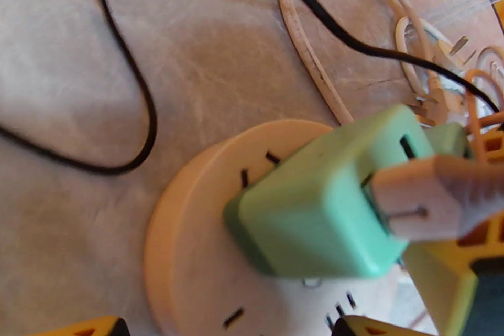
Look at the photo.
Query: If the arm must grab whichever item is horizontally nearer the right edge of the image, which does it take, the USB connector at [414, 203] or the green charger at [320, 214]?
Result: the USB connector
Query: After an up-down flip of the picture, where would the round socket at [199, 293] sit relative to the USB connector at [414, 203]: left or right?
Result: left
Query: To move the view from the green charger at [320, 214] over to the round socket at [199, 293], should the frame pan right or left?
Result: left
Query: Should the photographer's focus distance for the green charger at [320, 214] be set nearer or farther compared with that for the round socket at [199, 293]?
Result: nearer
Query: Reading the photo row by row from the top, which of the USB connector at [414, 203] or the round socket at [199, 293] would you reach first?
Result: the USB connector
